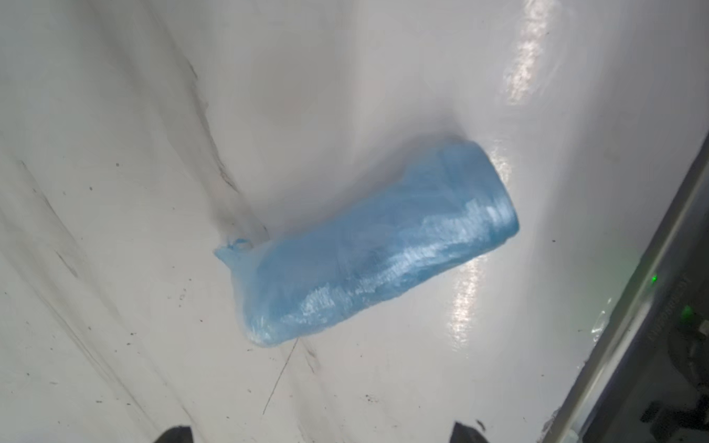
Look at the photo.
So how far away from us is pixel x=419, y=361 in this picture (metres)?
0.188 metres.

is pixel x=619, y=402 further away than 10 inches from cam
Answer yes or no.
No.

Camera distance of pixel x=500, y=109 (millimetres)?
134 millimetres.

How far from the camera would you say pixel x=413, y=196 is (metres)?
0.118 metres.

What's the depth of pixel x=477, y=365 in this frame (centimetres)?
18.6 centimetres.

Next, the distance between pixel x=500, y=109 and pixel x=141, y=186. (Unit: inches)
6.0 inches.

